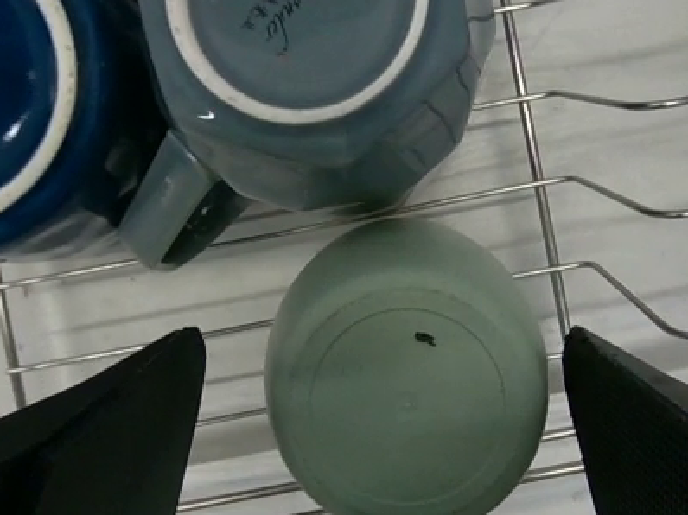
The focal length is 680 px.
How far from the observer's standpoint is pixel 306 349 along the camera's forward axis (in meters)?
0.130

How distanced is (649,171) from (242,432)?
186 mm

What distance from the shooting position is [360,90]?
0.120 meters

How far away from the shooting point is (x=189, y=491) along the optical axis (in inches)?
10.68

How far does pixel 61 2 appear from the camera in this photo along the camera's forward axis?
0.150 metres

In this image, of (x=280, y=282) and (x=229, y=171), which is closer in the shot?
(x=229, y=171)

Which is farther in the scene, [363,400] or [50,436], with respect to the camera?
[363,400]

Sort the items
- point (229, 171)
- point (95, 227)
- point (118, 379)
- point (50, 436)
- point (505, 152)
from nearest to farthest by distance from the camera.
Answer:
1. point (50, 436)
2. point (118, 379)
3. point (229, 171)
4. point (95, 227)
5. point (505, 152)

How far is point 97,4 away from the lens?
153 mm

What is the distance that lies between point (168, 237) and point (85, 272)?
10.4 cm

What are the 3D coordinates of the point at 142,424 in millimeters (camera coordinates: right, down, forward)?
(-33, 28, 116)

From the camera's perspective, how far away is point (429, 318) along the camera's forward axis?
12.6cm

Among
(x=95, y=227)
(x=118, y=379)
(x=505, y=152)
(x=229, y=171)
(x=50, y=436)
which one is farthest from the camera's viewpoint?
(x=505, y=152)

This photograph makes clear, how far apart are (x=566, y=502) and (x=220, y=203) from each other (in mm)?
187

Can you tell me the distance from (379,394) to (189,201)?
0.068 m

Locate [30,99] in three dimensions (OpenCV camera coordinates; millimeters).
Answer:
(-68, -35, 152)

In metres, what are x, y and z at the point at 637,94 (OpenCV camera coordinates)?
(0.112, -0.062, 0.251)

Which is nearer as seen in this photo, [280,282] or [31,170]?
[31,170]

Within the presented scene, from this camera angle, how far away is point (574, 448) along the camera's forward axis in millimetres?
264

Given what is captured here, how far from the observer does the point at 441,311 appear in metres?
0.126

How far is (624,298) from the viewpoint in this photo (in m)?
0.256

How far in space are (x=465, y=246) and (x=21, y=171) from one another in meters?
0.099
